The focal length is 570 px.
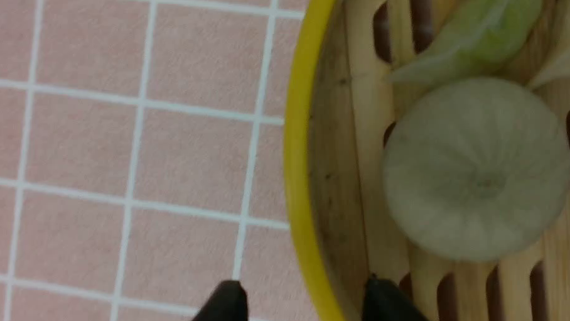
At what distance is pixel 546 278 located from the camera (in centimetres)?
19.6

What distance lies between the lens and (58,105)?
0.227m

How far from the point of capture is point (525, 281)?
0.197 metres

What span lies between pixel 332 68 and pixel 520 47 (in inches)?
2.46

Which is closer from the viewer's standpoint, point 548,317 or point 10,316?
point 548,317

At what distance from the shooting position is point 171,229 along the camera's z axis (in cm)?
22.2

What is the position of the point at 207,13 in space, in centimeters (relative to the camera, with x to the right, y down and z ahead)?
(-2.9, -5.6, 21.7)

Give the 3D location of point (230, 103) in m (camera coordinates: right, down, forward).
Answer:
(-0.021, -0.022, 0.216)

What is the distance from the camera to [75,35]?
0.740 feet

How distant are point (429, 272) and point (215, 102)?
0.332ft

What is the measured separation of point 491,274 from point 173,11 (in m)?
0.152

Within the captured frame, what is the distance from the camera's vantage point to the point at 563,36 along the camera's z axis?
18.2 cm

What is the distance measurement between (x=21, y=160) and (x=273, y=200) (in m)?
0.104

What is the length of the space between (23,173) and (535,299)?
20.1 cm

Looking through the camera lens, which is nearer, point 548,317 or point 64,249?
point 548,317

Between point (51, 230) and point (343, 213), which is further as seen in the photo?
point (51, 230)

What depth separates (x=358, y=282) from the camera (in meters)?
0.206

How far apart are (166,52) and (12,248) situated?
102 millimetres

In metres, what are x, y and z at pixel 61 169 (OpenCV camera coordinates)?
(-0.089, 0.004, 0.228)

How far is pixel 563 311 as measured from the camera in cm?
19.7

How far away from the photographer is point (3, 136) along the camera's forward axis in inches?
9.08
